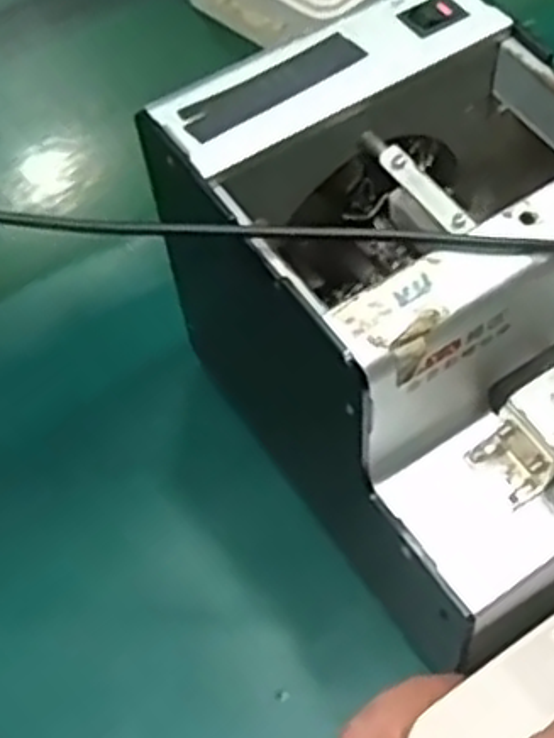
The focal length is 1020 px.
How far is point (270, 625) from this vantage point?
0.390 meters

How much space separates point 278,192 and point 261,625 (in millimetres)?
163

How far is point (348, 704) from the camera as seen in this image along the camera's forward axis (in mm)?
370

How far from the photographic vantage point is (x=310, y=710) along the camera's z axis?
1.219 ft

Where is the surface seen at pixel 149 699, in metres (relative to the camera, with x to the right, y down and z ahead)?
(-0.046, 0.122, 0.385)

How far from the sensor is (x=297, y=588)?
0.394 meters

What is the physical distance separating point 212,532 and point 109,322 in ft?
0.328

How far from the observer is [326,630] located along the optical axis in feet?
1.259

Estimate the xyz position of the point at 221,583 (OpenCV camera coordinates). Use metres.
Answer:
(-0.021, 0.083, 0.401)

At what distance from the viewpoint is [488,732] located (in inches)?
11.78

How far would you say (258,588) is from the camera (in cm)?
39.7

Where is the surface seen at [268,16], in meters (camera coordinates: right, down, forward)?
(-0.004, -0.195, 0.569)

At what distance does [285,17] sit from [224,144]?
10.81 inches

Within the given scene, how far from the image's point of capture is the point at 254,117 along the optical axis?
32.2 centimetres

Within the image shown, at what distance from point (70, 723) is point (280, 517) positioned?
0.107 metres

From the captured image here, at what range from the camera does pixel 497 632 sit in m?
0.338

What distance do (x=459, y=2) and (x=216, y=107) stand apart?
9.4 centimetres
